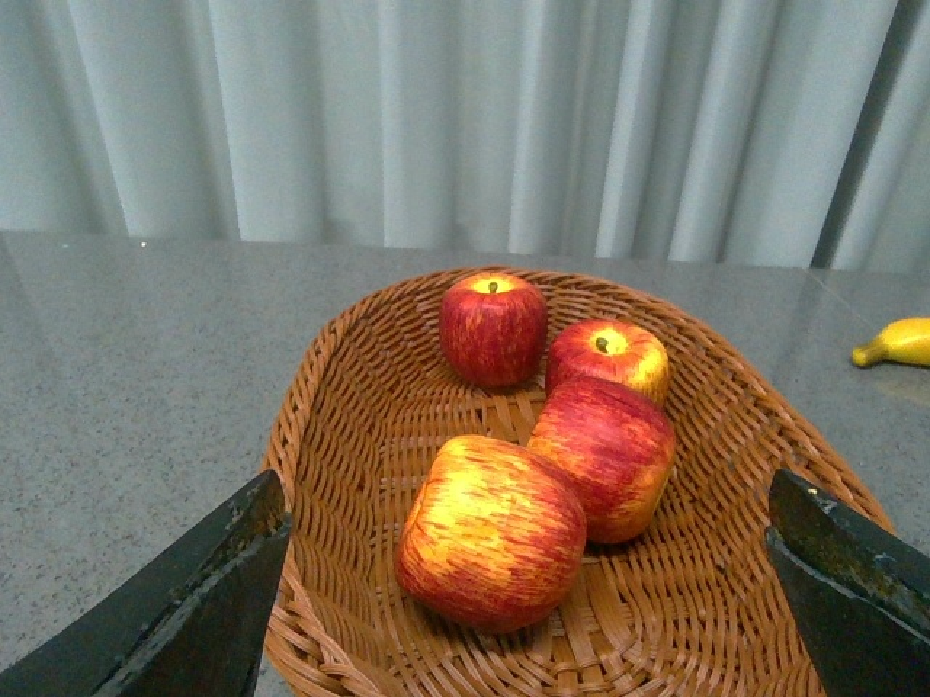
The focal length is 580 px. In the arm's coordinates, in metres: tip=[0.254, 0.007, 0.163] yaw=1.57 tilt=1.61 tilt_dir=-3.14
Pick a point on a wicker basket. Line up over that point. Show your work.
Wicker basket: at (676, 610)
Going straight down, the gripper lands: below the picture
Error right in the picture ≈ 0.083 m
Error up in the picture ≈ 0.083 m
Picture right, in the arm's axes = (cos(yaw), sin(yaw)) = (cos(1.57), sin(1.57)) = (0.001, 1.000)
Picture up, in the arm's axes = (-sin(yaw), cos(yaw)) = (-1.000, 0.001)
Move = error right * picture right + error up * picture up = 0.083 * (0.001, 1.000) + 0.083 * (-1.000, 0.001) = (-0.083, 0.083) m
Target = tip + move = (0.254, 0.007) + (-0.083, 0.083) = (0.171, 0.090) m
Length of the move = sqrt((-0.083)^2 + 0.083^2) = 0.117 m
Already lined up (within 0.02 m)? 0.117 >= 0.02, so no
